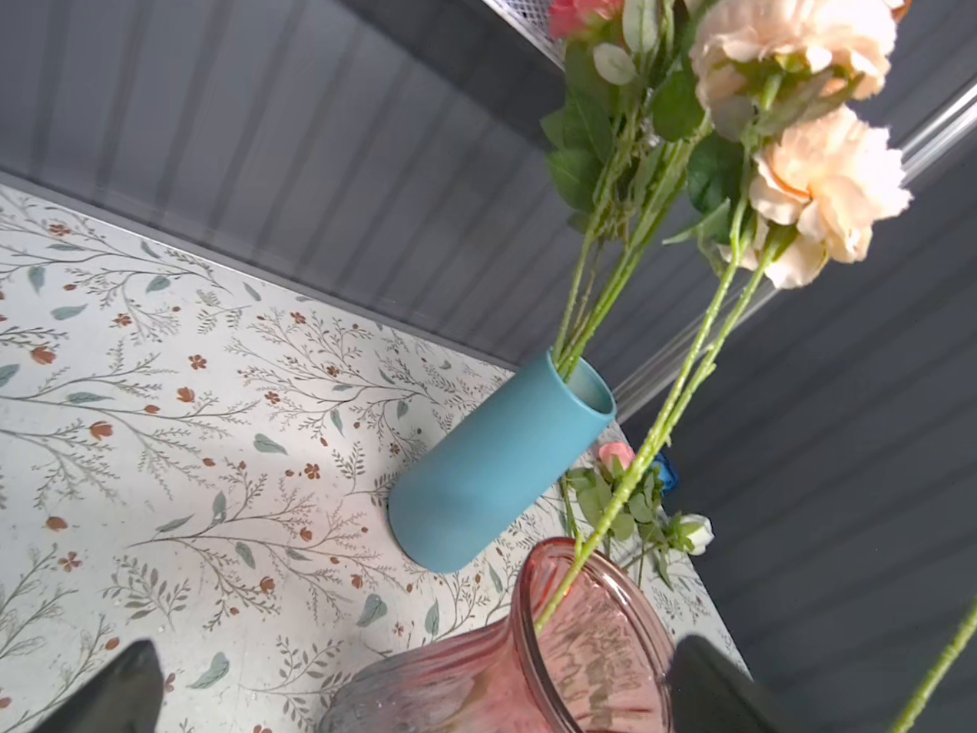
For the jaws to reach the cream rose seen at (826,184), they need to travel 17.8cm to the right, 5.5cm up and 17.0cm forward.
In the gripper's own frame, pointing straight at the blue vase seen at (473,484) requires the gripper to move down.
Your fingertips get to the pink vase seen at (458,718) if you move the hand 2.2cm to the right, 17.6cm down and 9.6cm forward.
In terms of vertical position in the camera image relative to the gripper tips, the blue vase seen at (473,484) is further up.
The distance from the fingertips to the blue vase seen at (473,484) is 33.2cm.
